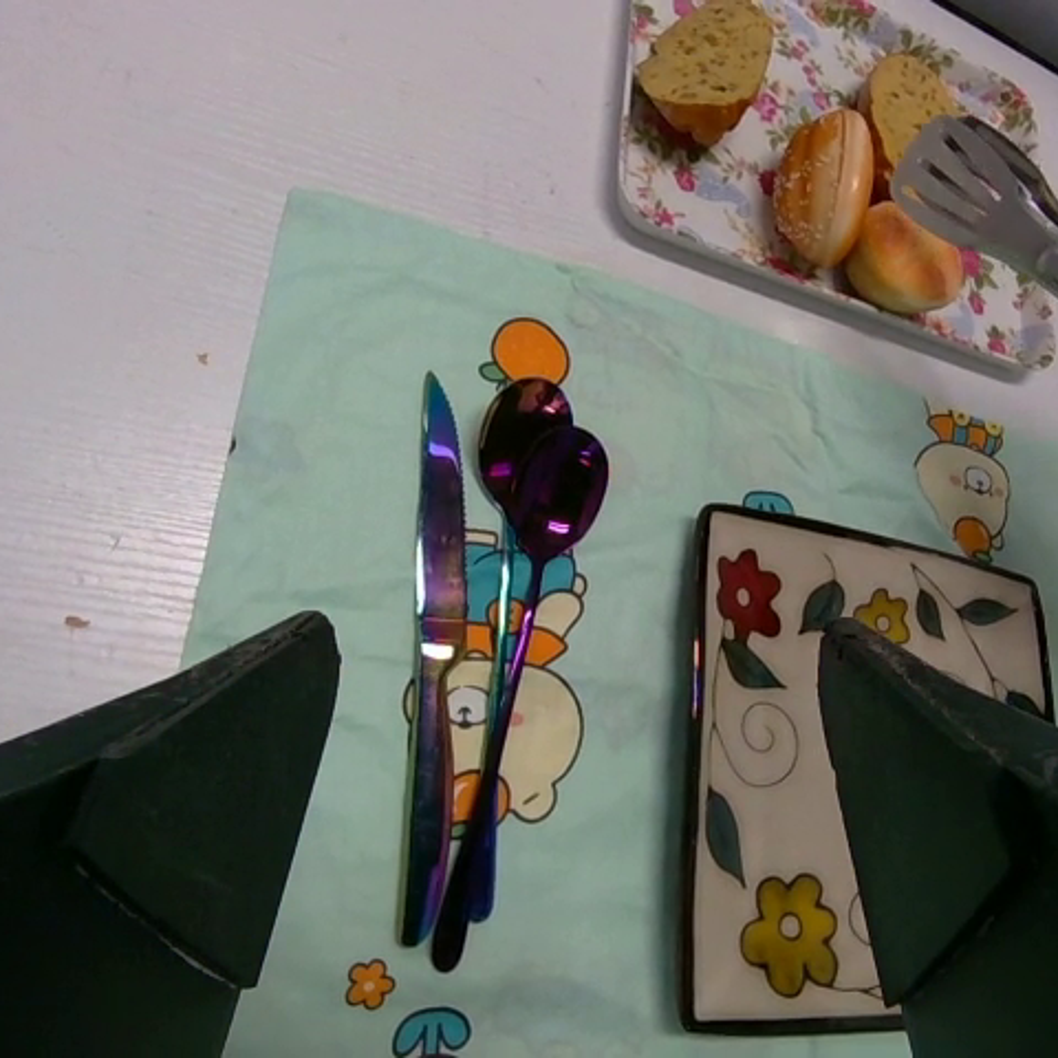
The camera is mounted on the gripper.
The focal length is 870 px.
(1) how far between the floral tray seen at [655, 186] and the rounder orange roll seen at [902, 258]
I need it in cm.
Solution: approx 13.3cm
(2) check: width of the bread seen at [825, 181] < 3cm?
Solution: No.
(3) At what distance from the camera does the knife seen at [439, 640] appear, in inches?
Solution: 13.1in.
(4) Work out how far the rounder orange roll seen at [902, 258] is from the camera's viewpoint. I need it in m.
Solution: Roughly 0.445m from the viewpoint.
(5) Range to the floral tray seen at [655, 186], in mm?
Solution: I'd estimate 432mm.
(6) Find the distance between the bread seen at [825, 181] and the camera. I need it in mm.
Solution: That's 422mm.
